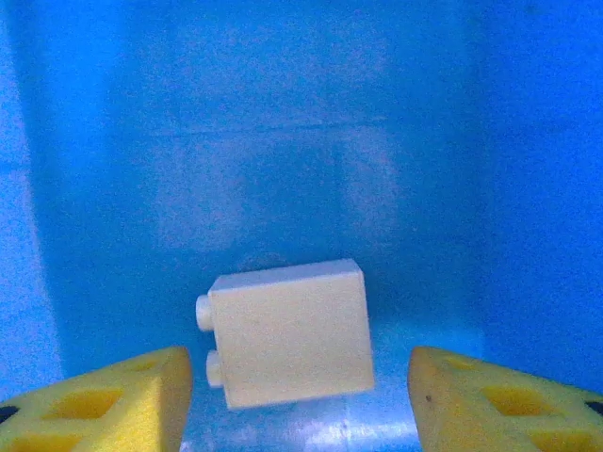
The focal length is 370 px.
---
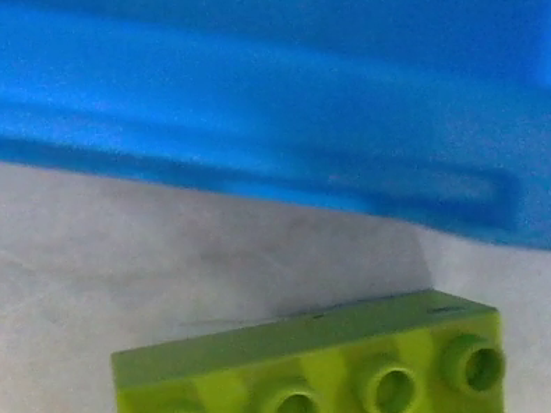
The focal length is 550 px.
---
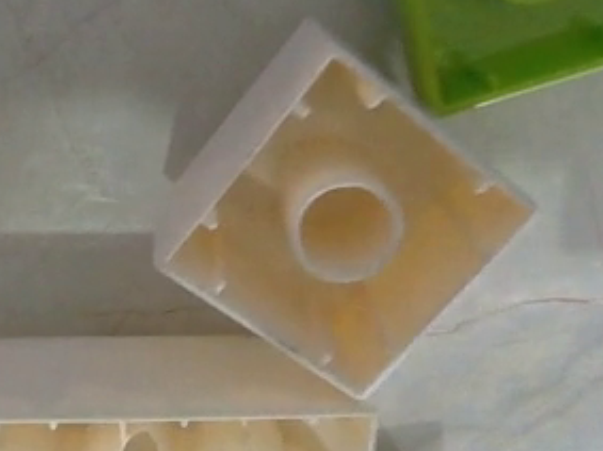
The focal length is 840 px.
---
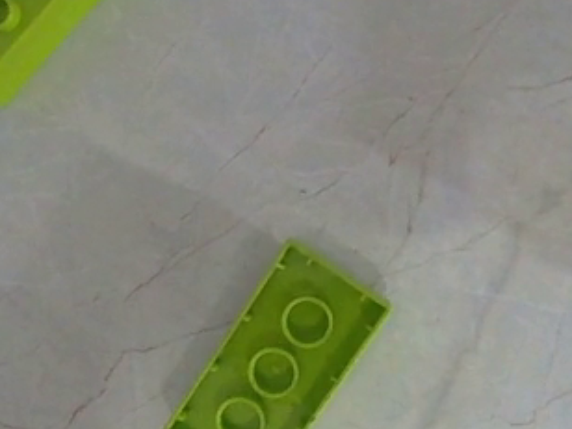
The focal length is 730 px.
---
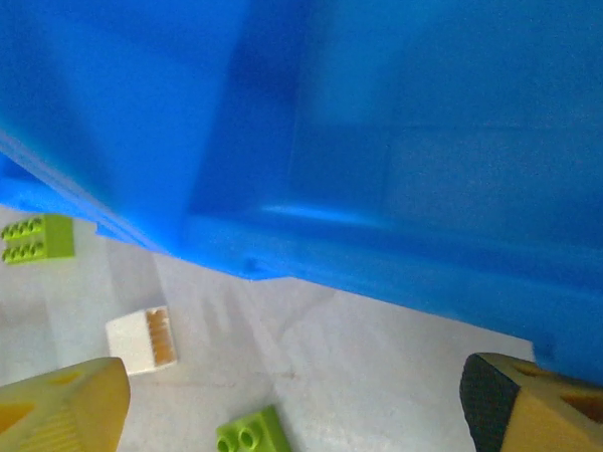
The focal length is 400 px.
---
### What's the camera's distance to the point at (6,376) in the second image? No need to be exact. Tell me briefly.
It's 0.11 m away.

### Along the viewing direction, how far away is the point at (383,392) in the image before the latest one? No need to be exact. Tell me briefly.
Its depth is about 0.20 m.

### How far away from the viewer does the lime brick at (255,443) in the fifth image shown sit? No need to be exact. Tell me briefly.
Roughly 0.16 m.

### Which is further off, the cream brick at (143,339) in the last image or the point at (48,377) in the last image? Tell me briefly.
That would be the cream brick at (143,339) in the last image.

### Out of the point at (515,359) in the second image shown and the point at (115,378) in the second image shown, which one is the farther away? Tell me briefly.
The point at (515,359) in the second image shown is deeper.

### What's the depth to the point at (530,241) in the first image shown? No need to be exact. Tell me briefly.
The camera is 0.09 m from the point at (530,241) in the first image shown.

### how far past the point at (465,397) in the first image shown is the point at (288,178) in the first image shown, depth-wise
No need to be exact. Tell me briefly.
Roughly 0.03 m.

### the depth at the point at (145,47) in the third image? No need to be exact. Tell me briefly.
The point at (145,47) in the third image sits about 0.11 m away.

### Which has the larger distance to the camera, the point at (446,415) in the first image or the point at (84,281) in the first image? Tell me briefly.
The point at (84,281) in the first image, it's more distant.

